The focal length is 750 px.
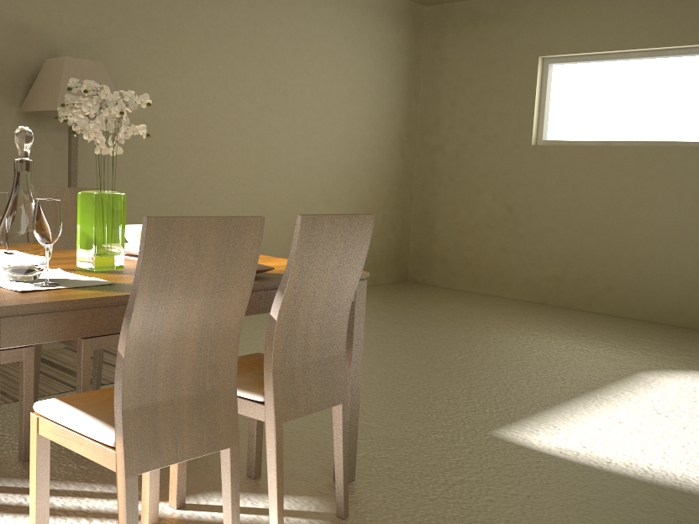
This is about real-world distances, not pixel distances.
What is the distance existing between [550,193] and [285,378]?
216 inches

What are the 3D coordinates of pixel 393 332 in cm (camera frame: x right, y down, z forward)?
(33, 52, 557)

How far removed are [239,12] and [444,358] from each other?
3.34 meters

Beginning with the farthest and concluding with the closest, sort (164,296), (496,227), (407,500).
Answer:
(496,227) > (407,500) > (164,296)

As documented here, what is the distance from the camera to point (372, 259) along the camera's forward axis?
7832 millimetres

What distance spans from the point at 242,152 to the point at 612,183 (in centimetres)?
333

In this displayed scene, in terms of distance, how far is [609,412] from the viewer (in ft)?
12.7

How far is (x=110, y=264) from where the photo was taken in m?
2.36

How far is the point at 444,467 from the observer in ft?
9.81

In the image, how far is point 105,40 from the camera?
17.2ft

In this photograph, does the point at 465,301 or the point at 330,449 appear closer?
the point at 330,449

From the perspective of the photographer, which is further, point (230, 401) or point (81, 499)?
point (81, 499)

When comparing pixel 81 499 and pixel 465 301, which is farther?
pixel 465 301

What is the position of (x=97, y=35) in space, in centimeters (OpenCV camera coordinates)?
(-178, -159, 518)

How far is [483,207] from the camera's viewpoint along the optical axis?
7.69 meters

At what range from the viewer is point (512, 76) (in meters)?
7.40

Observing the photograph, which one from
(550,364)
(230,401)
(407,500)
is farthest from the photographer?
(550,364)

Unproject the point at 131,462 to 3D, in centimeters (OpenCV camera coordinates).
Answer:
(-52, 48, 177)

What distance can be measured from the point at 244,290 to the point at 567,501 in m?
1.55

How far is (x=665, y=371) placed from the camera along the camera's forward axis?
4.85 metres

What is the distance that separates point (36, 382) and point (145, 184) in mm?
2656

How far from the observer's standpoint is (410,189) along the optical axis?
819 cm

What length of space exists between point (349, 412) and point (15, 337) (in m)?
1.32
